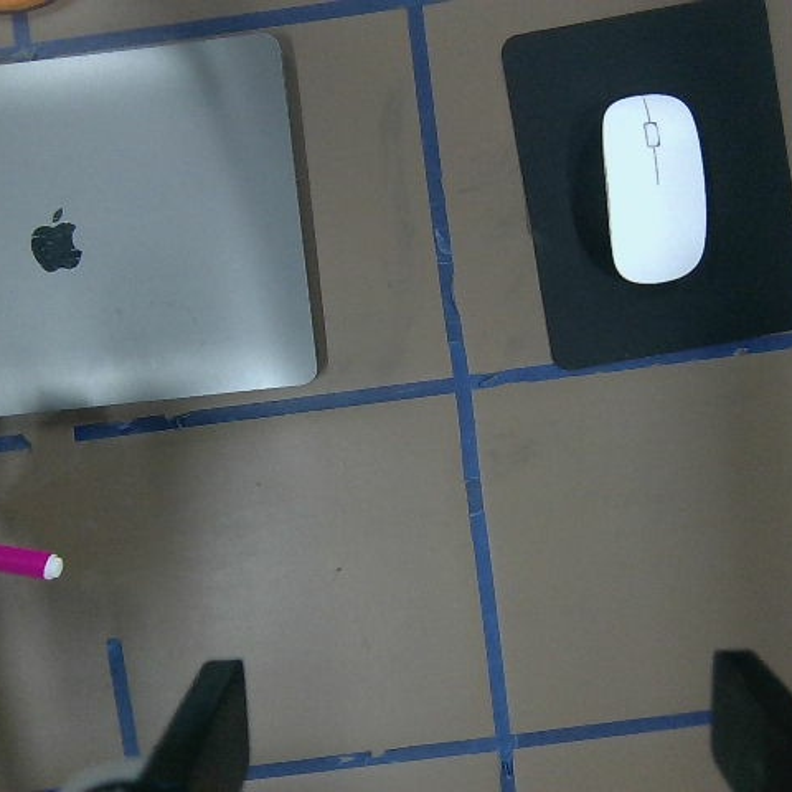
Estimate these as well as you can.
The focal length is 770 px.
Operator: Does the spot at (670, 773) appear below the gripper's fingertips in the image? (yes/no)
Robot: Yes.
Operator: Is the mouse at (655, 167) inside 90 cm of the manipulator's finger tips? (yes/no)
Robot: Yes.
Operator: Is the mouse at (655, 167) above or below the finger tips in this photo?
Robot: Above.
